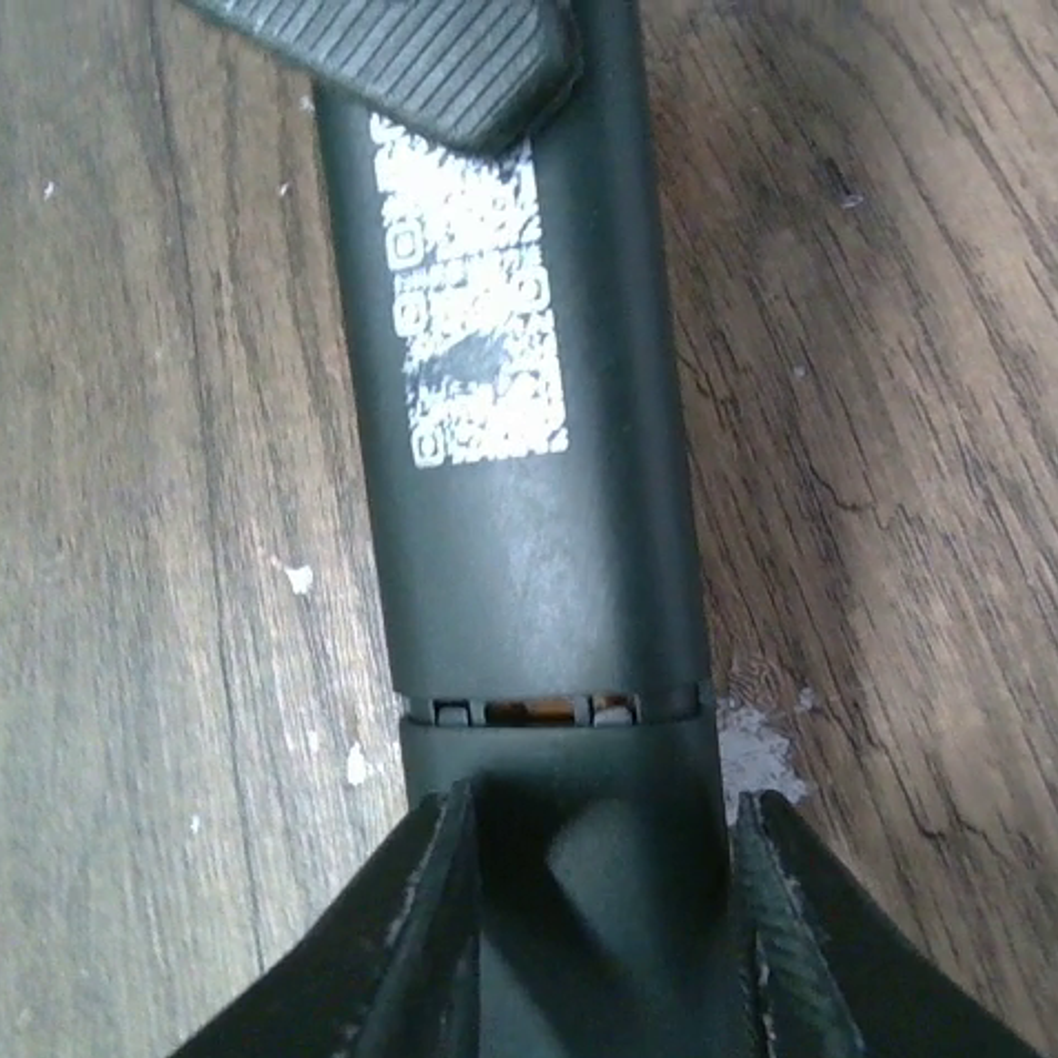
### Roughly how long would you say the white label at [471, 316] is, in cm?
3.3 centimetres

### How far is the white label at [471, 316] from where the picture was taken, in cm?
9.2 centimetres

